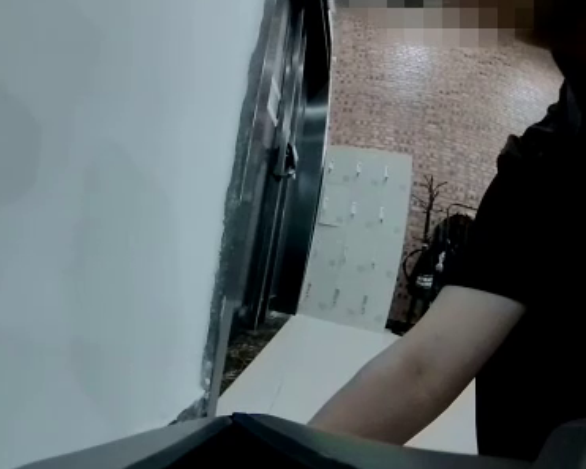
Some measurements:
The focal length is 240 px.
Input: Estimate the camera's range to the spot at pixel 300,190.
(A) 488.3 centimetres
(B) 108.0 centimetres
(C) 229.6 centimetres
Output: C
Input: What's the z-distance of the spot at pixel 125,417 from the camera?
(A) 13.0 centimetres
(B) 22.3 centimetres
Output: B
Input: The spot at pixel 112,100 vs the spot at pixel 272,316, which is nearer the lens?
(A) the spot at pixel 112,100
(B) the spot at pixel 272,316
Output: A
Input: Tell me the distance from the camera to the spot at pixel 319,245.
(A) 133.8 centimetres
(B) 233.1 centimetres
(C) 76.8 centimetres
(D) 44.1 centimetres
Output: B
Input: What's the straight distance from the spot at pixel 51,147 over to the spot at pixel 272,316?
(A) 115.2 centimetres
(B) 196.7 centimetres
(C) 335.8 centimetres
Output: B
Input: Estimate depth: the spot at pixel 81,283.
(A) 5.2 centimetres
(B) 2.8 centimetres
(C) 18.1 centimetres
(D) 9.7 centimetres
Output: C
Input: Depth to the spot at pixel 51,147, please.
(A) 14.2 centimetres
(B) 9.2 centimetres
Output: A
